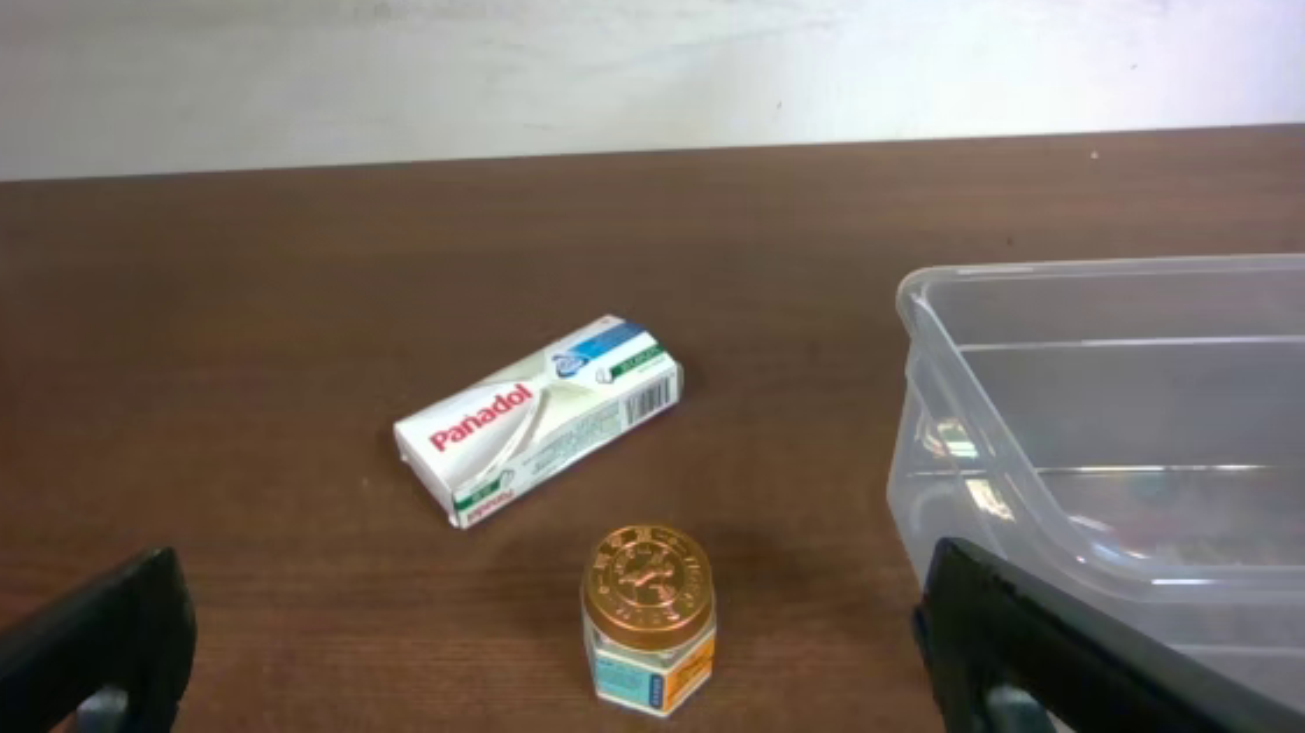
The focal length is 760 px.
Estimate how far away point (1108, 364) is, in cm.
28.1
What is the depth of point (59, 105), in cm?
60.9
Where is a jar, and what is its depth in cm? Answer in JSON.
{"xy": [645, 580], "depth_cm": 22.4}
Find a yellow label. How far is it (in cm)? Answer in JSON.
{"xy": [692, 671], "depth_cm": 23.3}
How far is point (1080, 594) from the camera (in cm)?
17.6
